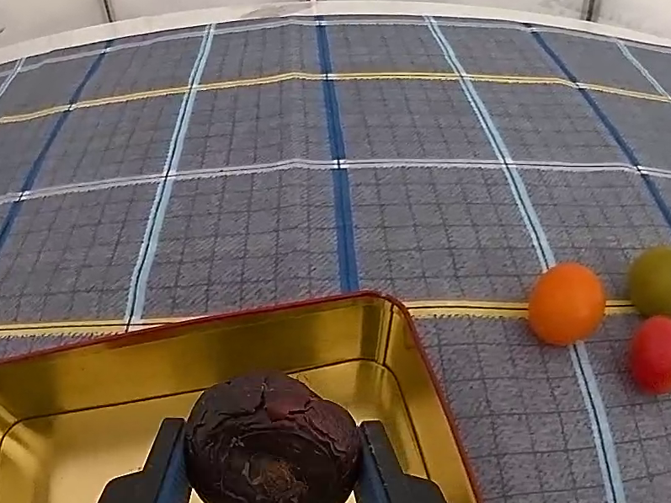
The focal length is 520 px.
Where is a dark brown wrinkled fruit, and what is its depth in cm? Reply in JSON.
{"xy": [272, 451], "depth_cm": 10.1}
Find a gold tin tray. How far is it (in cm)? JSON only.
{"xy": [66, 394], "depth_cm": 19.9}
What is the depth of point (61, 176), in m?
0.33
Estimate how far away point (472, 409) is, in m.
0.20
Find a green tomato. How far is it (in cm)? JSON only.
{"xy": [659, 282], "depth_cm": 19.4}
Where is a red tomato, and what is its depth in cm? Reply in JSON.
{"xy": [659, 354], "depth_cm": 17.6}
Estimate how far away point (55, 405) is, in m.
0.20
